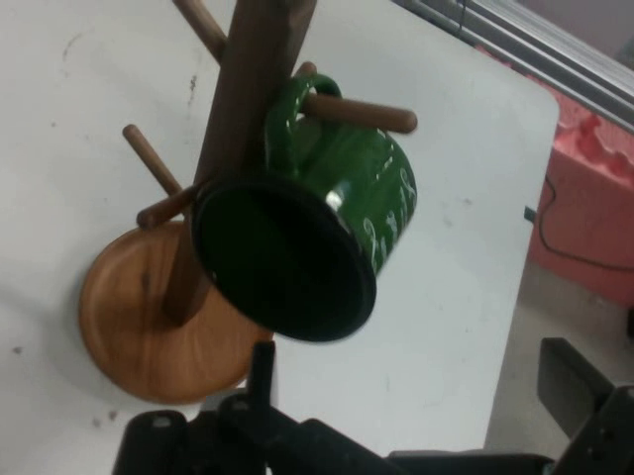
**Question:** Say how far the green mug @ column 380, row 188 is from the mug tree @ column 149, row 322. Answer in cm. Tell me briefly.
**Answer:** About 26.7 centimetres, straight-line.

**Question:** The surface at column 138, row 189 closer than 70 centimetres to the lens? (yes/no)
**Answer:** Yes.

**Question:** How much is the distance from the surface at column 568, row 289 to the surface at column 194, row 321 in cm? Tell me briefly.
**Answer:** 116.1 centimetres

**Question:** i need the depth for the green mug @ column 380, row 188
Answer in cm. Tell me briefly.
**Answer:** Looks like 26.1 centimetres.

**Question:** In this image, which is closer: the surface at column 568, row 289 or the surface at column 54, row 433? Tell me briefly.
**Answer:** The surface at column 54, row 433, I think.

**Question:** Please identify which of the mug tree @ column 149, row 322 and the surface at column 509, row 212 is nearest the camera. Tell me briefly.
**Answer:** the mug tree @ column 149, row 322

